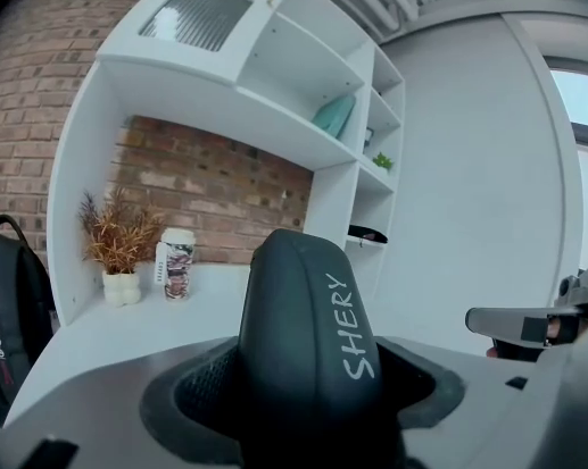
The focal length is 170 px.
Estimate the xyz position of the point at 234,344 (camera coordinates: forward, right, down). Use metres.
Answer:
(0.084, -0.035, 0.062)

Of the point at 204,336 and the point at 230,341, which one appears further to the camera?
the point at 204,336

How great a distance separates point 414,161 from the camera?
630 millimetres

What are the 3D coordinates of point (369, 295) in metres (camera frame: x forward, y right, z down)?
(0.677, 0.328, 0.266)

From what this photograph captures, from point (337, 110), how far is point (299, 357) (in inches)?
25.84

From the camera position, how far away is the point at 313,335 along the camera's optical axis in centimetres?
6.9

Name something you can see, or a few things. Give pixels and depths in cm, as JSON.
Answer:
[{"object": "case", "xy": [369, 234], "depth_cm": 60.9}]

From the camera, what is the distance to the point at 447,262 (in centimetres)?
50.9

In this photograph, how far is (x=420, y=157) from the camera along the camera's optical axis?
615 mm

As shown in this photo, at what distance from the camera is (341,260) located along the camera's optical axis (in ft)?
0.358

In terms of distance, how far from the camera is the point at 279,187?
2.364 feet

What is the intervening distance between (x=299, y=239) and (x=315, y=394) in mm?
89

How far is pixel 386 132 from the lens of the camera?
27.99 inches

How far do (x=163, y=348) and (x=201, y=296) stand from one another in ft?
0.759

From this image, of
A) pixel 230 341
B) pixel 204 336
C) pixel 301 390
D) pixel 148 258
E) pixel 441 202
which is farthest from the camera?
pixel 441 202

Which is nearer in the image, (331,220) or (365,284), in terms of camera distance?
(331,220)

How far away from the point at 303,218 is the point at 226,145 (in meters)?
0.441

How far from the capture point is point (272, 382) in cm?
6.0
